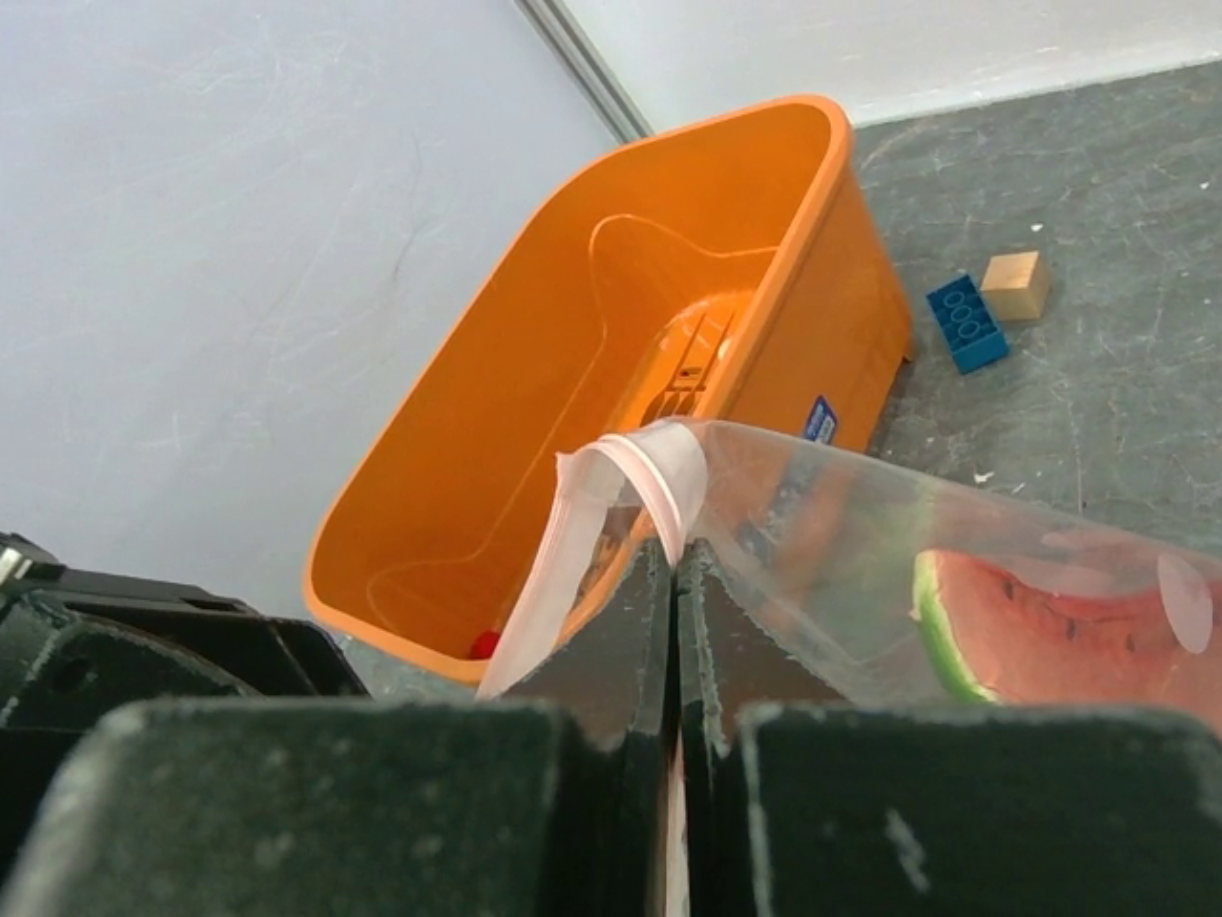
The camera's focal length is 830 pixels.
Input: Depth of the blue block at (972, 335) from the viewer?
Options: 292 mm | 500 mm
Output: 500 mm
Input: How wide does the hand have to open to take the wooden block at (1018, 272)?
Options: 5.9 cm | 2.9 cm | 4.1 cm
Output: 4.1 cm
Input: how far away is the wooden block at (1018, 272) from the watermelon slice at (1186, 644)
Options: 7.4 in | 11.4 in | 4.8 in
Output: 11.4 in
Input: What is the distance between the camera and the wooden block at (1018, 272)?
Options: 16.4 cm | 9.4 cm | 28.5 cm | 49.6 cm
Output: 49.6 cm
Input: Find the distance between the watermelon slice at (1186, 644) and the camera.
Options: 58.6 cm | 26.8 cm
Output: 26.8 cm
